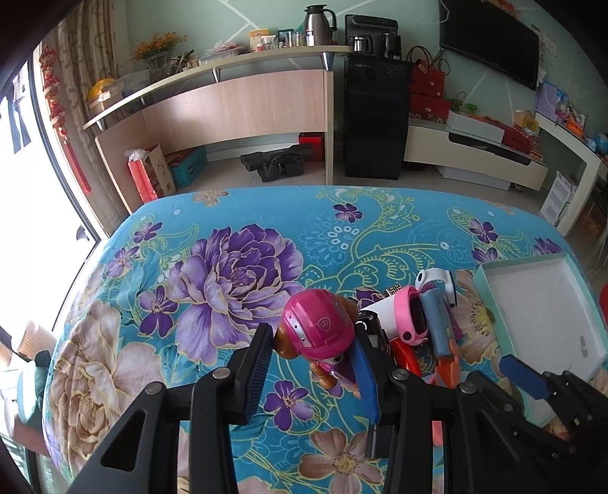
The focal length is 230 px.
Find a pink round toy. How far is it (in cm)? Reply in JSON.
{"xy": [319, 328], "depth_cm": 10.1}
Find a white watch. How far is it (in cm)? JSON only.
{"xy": [429, 275], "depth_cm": 22.9}
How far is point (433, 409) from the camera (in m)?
0.063
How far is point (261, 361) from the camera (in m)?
0.091
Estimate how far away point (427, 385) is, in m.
0.068
